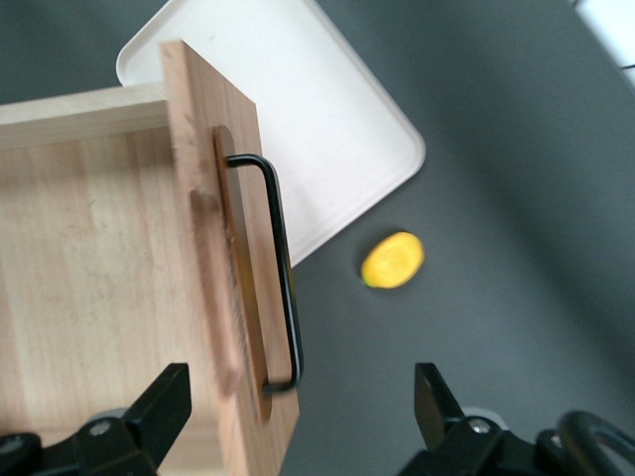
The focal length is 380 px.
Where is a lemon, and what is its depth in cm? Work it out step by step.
Position in the image: (393, 262)
Opposite edges: (369, 285), (417, 238)
Apparent size = sqrt((417 - 369)^2 + (285 - 238)^2) = 67 px
Physical size: about 8.4 cm
Depth = focal length * physical size / apparent size = 380 * 8.4 / 67 = 47.6 cm
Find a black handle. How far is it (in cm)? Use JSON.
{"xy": [245, 159], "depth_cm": 22.4}
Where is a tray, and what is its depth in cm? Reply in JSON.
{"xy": [340, 144], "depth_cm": 49.9}
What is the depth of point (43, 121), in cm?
26.1
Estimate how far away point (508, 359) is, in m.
0.499
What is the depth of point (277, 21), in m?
0.495
